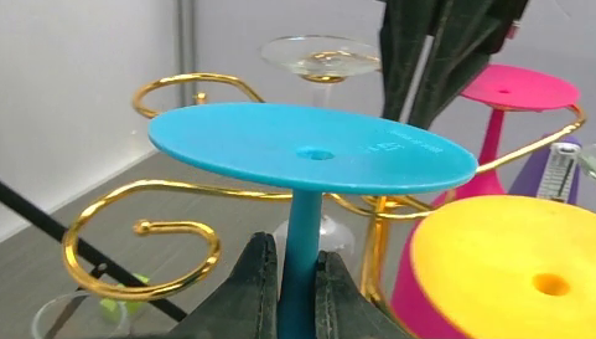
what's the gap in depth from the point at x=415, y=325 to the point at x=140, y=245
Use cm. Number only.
57.2
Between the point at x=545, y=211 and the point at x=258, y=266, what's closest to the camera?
point at x=258, y=266
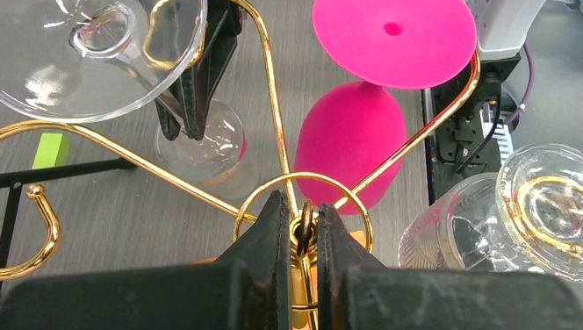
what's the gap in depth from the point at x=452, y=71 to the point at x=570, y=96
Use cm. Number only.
43.1
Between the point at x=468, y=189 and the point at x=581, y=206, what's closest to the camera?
point at x=581, y=206
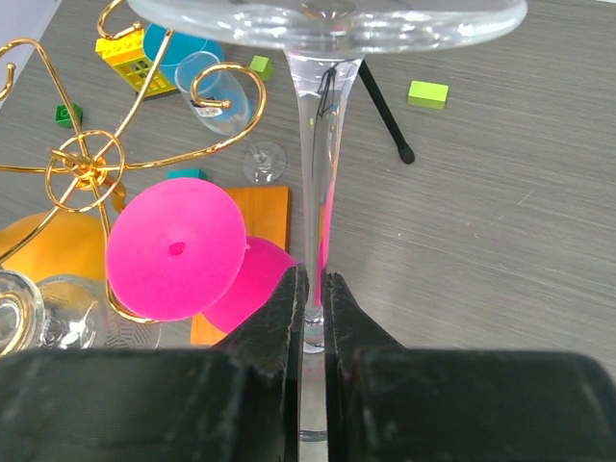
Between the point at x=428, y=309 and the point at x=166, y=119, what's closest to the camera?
point at x=428, y=309
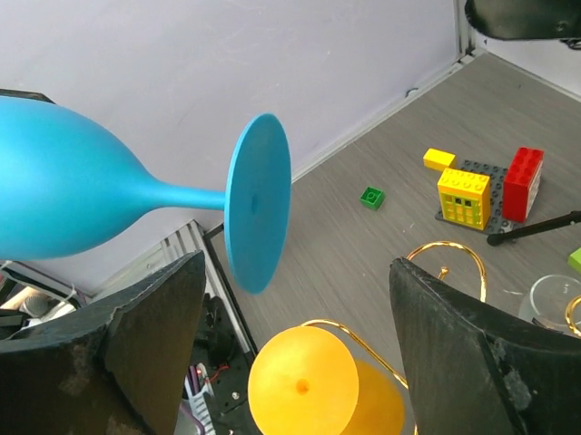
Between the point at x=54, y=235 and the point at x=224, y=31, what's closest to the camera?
point at x=54, y=235
